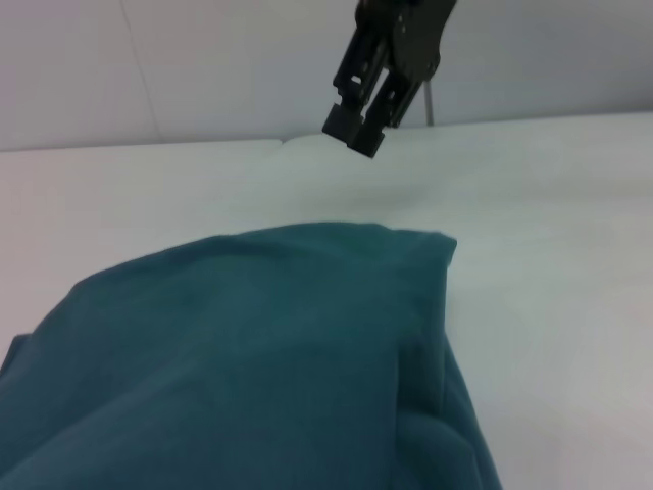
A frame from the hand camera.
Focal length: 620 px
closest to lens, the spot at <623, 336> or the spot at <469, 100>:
spot at <623, 336>
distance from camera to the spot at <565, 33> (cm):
60.5
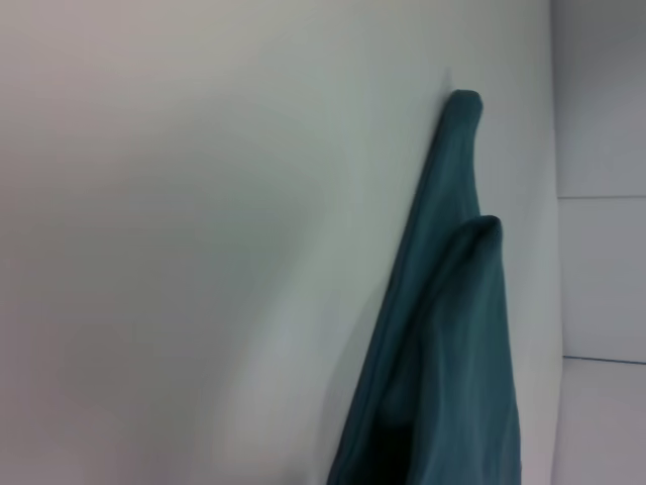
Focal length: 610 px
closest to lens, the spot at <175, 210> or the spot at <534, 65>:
spot at <175, 210>
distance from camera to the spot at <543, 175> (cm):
80.4
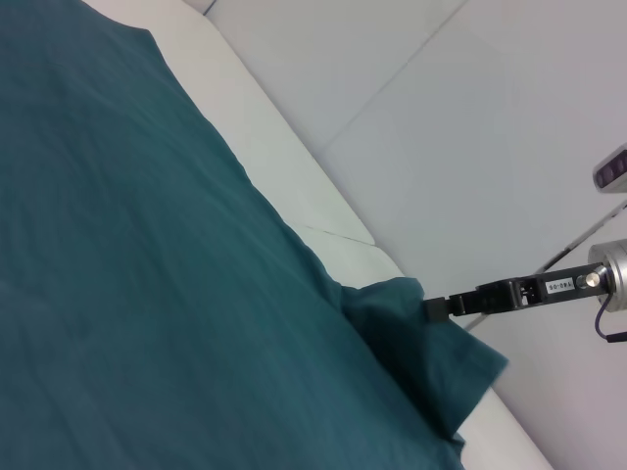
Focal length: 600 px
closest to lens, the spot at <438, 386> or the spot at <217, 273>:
spot at <217, 273>
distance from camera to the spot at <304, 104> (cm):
100.5
